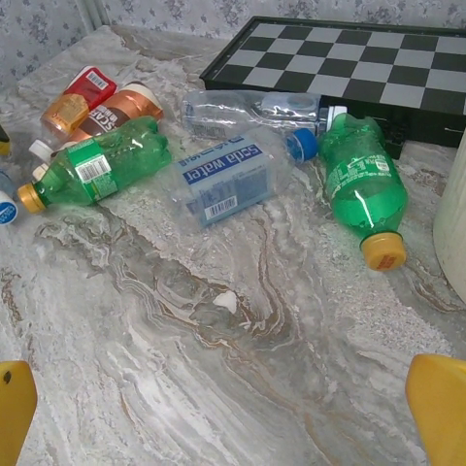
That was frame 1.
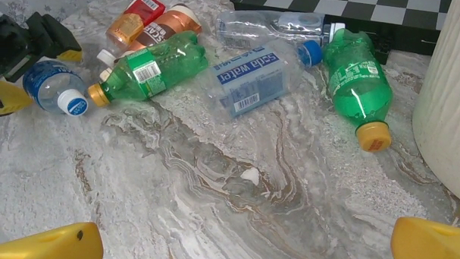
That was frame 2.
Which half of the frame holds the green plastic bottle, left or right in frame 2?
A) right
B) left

A) right

